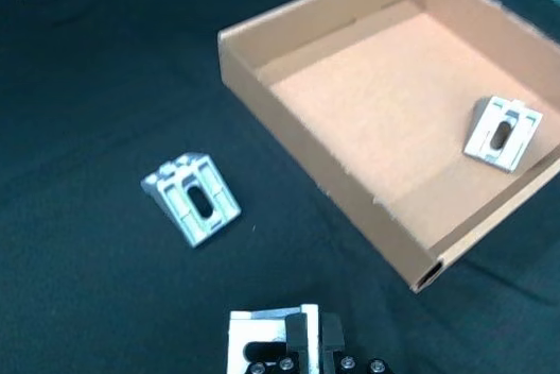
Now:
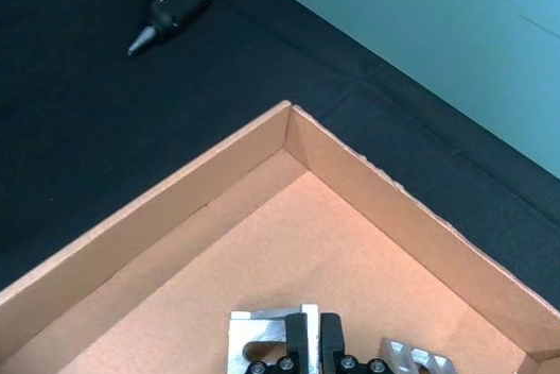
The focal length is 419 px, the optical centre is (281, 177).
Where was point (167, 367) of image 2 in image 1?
[335, 93]
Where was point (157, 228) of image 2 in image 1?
[328, 23]
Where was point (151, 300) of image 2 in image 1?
[322, 62]
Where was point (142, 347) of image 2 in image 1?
[319, 83]
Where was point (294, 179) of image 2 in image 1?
[414, 16]
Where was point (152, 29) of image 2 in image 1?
out of view
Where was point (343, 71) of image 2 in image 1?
out of view
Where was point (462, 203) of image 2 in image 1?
hidden
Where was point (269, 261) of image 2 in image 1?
[398, 55]
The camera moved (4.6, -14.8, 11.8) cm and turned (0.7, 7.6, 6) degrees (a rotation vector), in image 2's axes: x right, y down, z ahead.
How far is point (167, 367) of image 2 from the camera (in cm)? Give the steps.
Match in image 1: (335, 93)
Lens distortion: small
Without the rotation = (335, 93) rotated by (-0.7, -7.6, -6) degrees = (270, 97)
Disparity in y = 97 - 367 = -270 px
Pixels from centre = 97 - 177 = -80 px
Depth = (focal length · move down - pixels from centre · move ahead) / disparity = (419 · (-14.8) - (-80) · 11.8) / (-270) = (-6201.2 - (-944)) / (-270) = -5257.2 / (-270) = 19.5 cm
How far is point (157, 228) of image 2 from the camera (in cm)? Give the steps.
Match in image 1: (328, 23)
Lens distortion: small
Without the rotation = (328, 23) rotated by (-0.7, -7.6, -6) degrees = (256, 28)
Disparity in y = 28 - 228 = -200 px
Pixels from centre = 28 - 177 = -149 px
Depth = (focal length · move down - pixels from centre · move ahead) / disparity = (419 · (-14.8) - (-149) · 11.8) / (-200) = (-6201.2 - (-1758.2)) / (-200) = -4443 / (-200) = 22.2 cm
